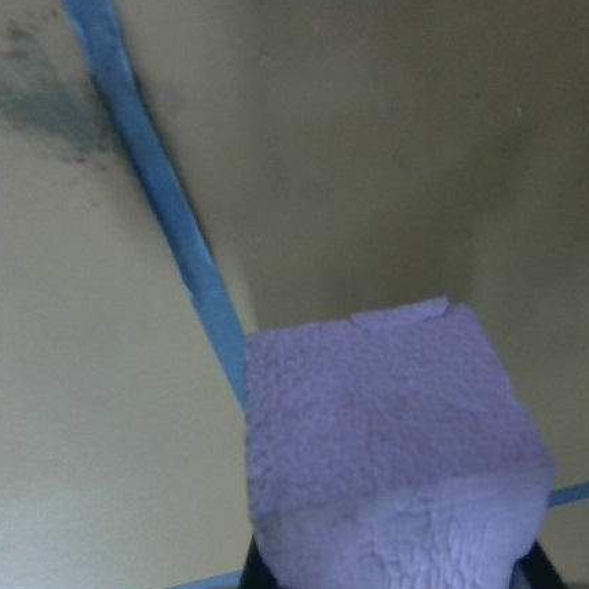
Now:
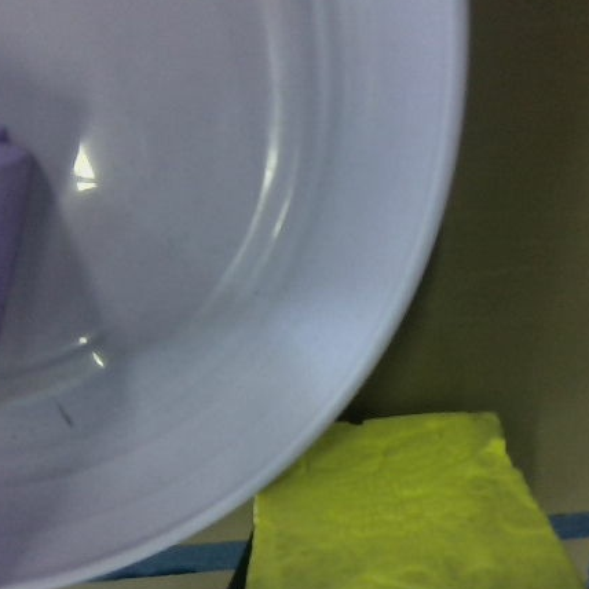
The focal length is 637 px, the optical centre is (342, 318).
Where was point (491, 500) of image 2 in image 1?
moved
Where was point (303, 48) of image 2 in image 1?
out of view
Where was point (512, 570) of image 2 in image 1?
moved
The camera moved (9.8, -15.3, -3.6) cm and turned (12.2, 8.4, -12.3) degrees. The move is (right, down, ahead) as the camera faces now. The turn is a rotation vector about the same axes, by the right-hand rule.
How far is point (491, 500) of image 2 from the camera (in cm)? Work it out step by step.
Match in image 1: it moved, so can't triangulate
Estimated depth ≈ 13.0 cm
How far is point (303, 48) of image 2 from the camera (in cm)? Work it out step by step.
Match in image 1: out of view, so can't triangulate
Estimated depth ≈ 11.8 cm
